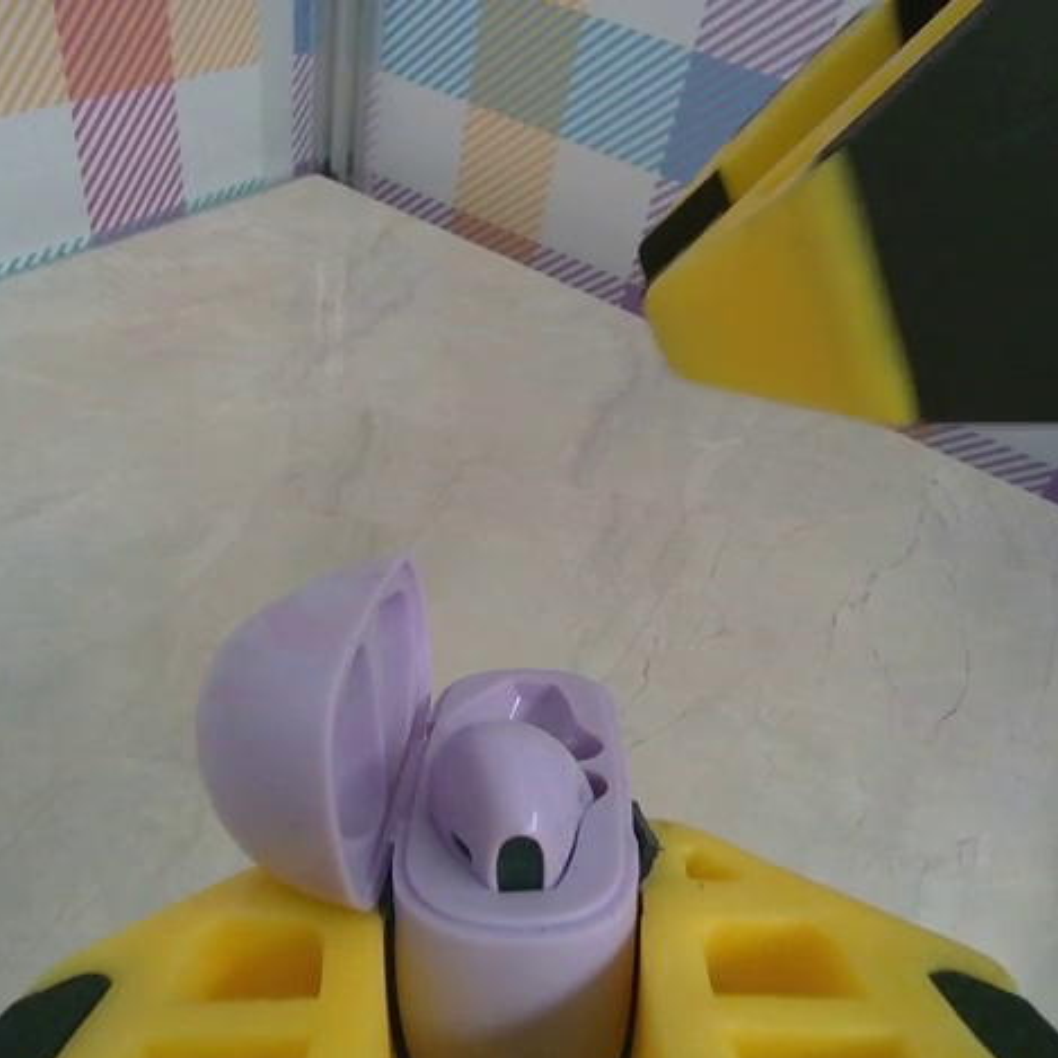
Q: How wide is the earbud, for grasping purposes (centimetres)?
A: 1.3 cm
